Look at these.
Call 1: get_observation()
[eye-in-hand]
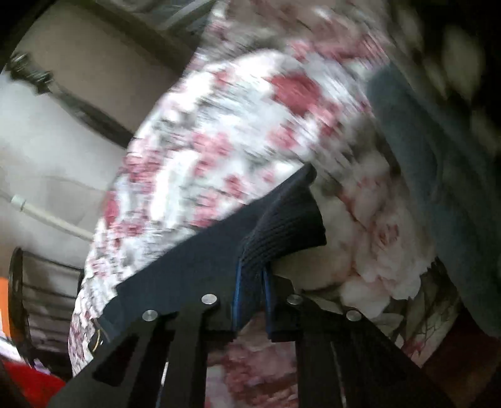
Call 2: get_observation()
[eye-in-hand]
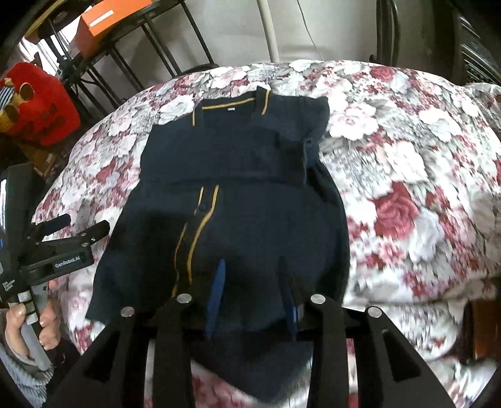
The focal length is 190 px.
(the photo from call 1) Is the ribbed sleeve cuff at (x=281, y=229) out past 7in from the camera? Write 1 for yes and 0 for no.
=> 0
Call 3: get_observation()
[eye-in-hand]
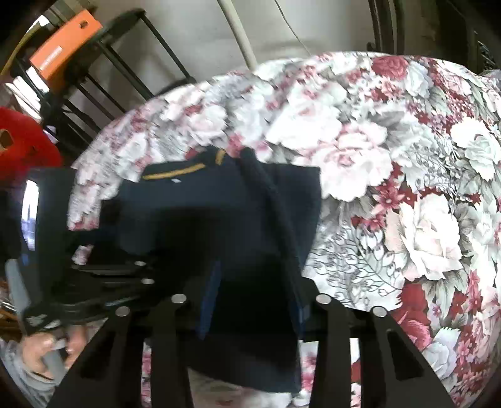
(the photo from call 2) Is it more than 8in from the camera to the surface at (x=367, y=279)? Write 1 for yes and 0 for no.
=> 0
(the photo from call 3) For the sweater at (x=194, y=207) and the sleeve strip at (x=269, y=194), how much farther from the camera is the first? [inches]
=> 1.4in.
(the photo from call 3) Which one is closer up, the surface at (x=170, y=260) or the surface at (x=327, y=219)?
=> The surface at (x=327, y=219).
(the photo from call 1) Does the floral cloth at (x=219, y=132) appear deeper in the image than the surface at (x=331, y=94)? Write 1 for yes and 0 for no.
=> 1
